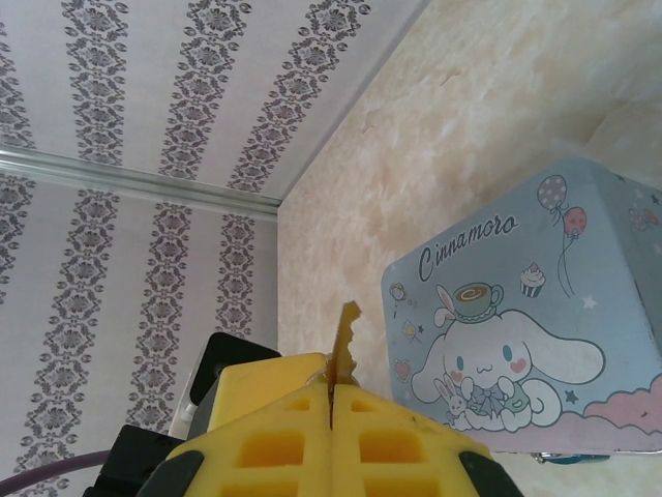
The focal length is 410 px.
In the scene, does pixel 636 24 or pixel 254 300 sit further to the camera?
pixel 254 300

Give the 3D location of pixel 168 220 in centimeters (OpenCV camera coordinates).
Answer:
(-32.4, -6.5, 80.6)

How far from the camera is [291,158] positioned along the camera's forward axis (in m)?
0.770

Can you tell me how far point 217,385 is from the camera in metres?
0.128

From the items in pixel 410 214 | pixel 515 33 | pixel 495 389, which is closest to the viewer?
pixel 495 389

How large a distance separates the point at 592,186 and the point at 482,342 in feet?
0.313

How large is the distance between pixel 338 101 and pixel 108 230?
47.9 centimetres

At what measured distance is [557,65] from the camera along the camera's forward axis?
0.288m

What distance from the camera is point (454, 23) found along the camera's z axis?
15.74 inches

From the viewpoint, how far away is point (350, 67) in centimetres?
57.8

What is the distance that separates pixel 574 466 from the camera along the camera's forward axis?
0.241m

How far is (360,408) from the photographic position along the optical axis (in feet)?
0.265

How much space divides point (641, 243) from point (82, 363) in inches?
29.31

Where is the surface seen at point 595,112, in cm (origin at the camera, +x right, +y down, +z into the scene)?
(17.0, -9.0, 25.8)

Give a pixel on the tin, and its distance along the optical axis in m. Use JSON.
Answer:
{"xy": [517, 331], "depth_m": 0.203}

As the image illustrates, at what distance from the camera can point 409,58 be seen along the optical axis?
1.536ft

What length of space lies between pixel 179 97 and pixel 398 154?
36.9cm

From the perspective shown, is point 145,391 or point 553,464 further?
point 145,391
